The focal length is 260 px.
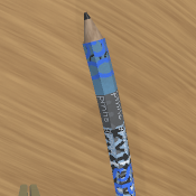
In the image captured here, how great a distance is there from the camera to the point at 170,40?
0.439ft

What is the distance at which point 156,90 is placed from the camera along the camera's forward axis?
0.136 metres

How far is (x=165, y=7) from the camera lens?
130 mm

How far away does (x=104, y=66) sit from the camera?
116mm

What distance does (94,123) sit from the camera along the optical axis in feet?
0.427

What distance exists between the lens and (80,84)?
0.408 feet

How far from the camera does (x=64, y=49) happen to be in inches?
4.71

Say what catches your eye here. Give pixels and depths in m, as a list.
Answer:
- pencil (113, 136): 0.123 m

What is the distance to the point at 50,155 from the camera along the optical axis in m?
0.127
